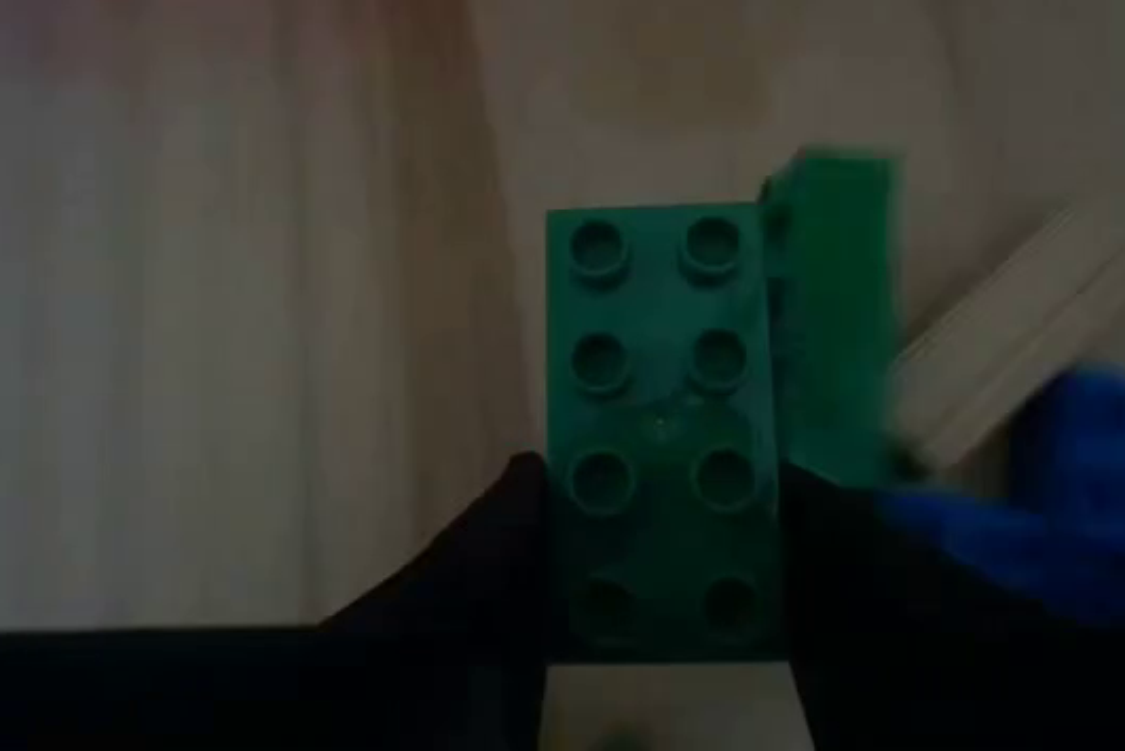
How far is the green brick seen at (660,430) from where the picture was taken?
0.094 m
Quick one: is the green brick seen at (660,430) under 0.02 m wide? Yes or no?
no
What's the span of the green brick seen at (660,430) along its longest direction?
0.062 m
